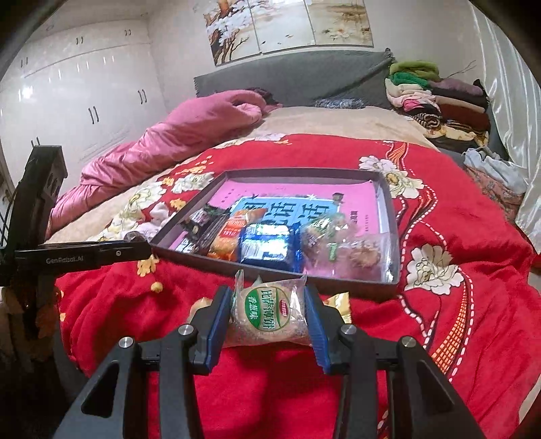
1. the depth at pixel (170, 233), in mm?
295 mm
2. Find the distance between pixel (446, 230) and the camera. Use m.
0.188 m
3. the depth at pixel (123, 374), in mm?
43 mm
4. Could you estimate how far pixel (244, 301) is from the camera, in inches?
4.1 in
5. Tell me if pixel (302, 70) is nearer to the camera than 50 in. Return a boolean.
False
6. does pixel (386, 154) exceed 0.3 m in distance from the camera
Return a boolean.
True
